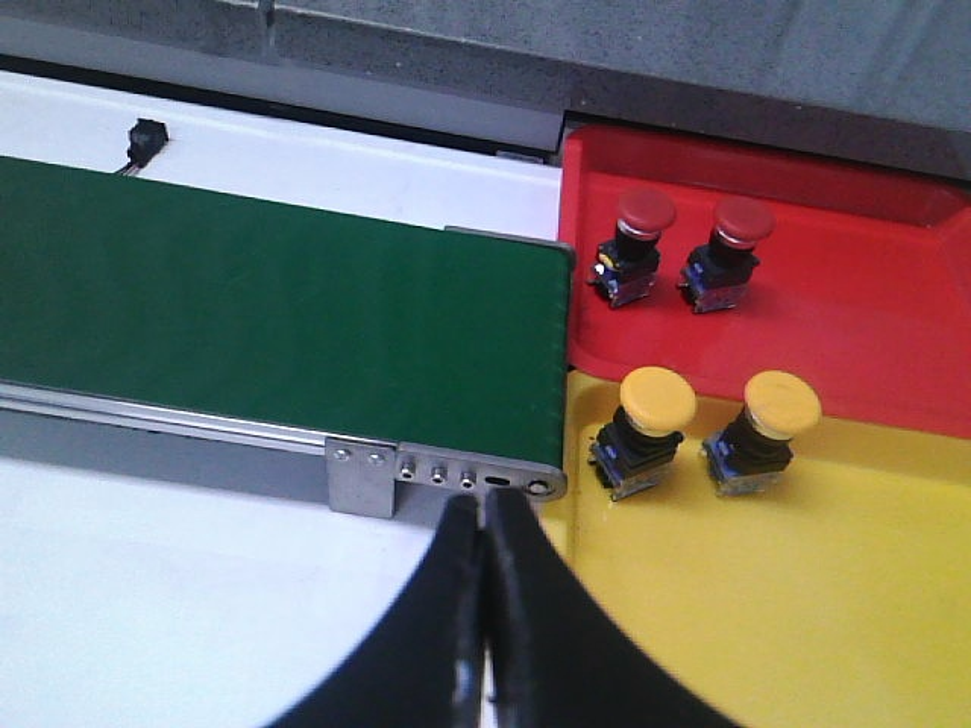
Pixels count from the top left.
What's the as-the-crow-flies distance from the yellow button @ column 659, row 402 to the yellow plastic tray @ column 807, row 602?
Roughly 13.2 cm.

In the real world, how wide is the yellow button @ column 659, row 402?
Roughly 3.6 cm.

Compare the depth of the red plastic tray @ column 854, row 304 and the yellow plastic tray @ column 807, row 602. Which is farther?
The red plastic tray.

